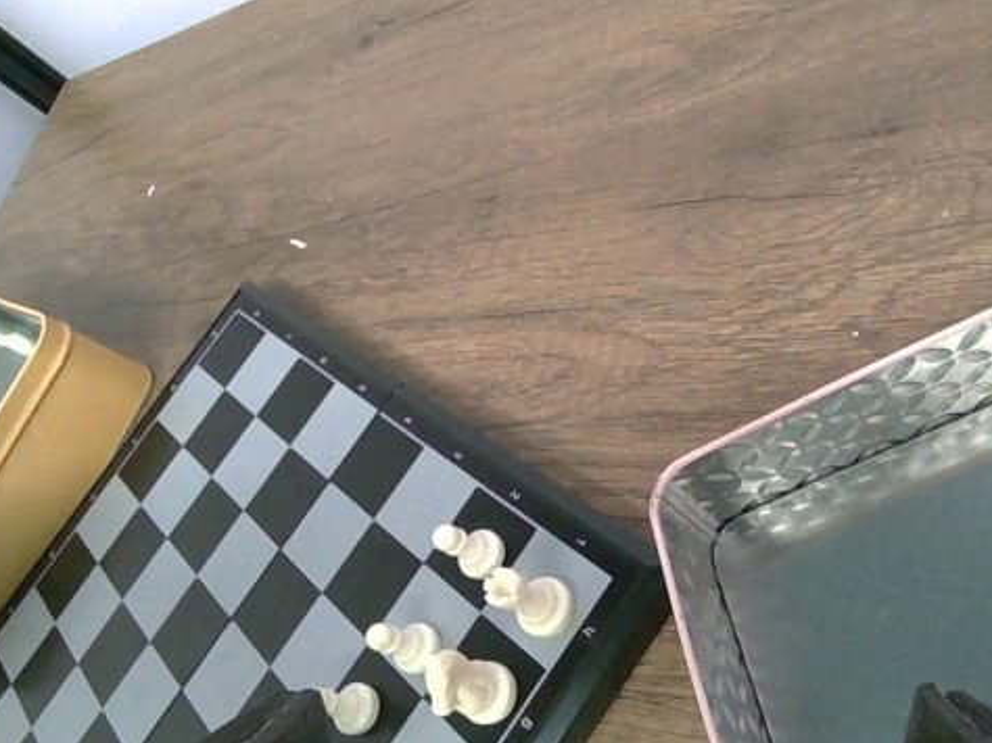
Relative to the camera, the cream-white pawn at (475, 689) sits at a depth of 9 in.
